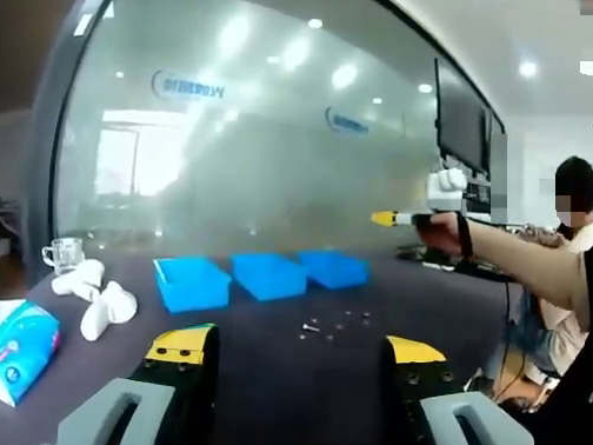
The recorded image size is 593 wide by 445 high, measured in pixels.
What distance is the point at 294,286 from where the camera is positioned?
482 mm

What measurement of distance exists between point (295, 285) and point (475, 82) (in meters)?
2.82

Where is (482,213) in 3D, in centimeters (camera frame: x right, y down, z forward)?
(116.6, -5.8, 124.6)

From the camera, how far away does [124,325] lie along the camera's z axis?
280 mm

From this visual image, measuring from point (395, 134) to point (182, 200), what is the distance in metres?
1.03

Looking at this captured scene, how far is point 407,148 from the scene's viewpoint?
3.944 feet

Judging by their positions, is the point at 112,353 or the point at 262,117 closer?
the point at 112,353

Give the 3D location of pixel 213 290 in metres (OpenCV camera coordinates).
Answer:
(-0.139, 0.112, 0.390)

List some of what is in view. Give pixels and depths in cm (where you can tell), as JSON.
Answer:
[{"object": "glass cup", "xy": [64, 254]}, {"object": "dark desk", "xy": [271, 399], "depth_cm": 19.9}, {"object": "tissue pack", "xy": [11, 347]}, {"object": "frosted glass wall", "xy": [271, 130]}]

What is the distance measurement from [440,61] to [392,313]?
90.6 cm

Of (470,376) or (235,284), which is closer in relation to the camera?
(470,376)

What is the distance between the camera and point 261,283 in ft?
1.45

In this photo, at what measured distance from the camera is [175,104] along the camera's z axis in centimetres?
62.3

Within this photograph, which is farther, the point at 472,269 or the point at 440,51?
the point at 440,51

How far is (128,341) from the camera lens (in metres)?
0.25

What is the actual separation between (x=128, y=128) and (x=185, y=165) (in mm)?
214

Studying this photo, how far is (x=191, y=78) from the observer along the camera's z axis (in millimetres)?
630

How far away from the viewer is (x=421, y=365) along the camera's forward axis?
73 millimetres
